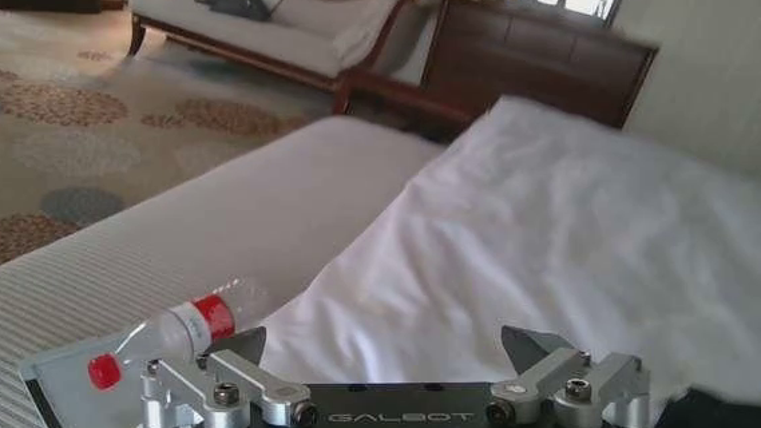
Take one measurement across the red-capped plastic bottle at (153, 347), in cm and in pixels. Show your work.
Real size ≈ 21.9 cm
Opposite edges: (90, 377), (268, 293)
Size in pixels = sqrt((268 - 90)^2 + (377 - 293)^2) = 197 px
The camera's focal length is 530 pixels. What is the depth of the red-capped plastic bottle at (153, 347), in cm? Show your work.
Depth = focal length * real size / size in pixels = 530 * 21.9 / 197 = 58.9 cm
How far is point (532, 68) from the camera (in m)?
2.89
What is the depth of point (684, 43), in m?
2.98
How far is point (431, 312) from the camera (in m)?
0.47
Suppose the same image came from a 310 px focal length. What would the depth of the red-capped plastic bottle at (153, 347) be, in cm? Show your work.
Depth = focal length * real size / size in pixels = 310 * 21.9 / 197 = 34.5 cm
